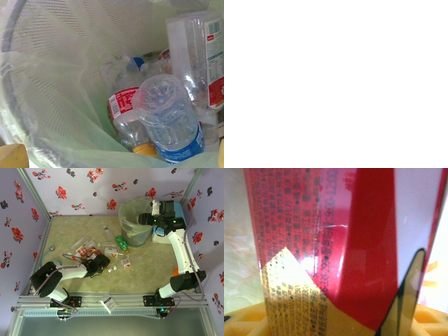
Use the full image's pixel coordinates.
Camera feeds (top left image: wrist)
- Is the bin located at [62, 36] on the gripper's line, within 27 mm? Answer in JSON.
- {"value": false}
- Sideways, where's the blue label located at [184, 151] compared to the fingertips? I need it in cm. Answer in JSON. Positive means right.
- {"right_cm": 7.7}
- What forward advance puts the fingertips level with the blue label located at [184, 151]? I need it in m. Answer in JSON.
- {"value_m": 0.139}
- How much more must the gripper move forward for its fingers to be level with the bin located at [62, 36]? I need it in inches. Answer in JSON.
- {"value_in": 7.4}
